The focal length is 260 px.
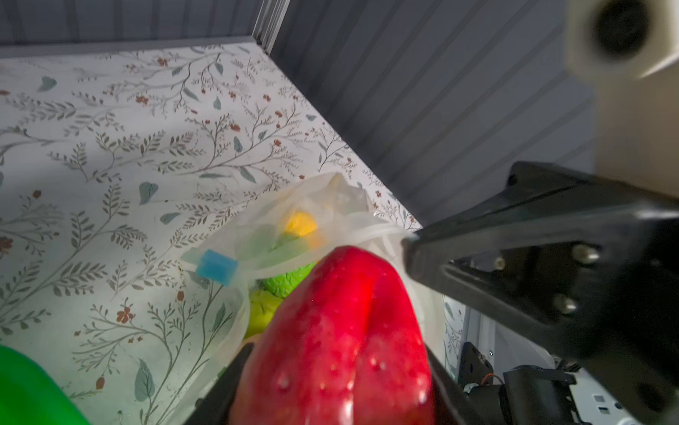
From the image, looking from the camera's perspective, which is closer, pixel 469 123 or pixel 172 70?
pixel 172 70

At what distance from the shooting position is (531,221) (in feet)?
0.336

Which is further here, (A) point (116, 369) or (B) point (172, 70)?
(B) point (172, 70)

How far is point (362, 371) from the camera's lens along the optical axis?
66mm

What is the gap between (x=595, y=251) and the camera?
10.0 cm

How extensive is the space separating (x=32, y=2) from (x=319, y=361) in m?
0.511

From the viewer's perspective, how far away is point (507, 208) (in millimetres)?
114

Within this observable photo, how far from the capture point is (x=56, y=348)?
20.8cm

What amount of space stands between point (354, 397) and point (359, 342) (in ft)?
0.039

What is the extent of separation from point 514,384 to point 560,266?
34.1 centimetres

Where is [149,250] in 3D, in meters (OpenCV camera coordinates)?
(-0.208, 0.039, 0.276)

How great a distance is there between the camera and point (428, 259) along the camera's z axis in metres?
0.115

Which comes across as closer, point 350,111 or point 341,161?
point 341,161

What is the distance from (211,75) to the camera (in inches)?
17.68

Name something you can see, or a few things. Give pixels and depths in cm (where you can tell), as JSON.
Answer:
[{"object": "red strawberry", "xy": [341, 336], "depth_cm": 6.8}, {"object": "blue slider", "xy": [216, 266]}]

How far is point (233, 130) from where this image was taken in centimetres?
42.0

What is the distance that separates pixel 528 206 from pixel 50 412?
0.835ft

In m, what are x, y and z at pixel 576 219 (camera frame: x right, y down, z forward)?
(0.087, 0.002, 0.098)
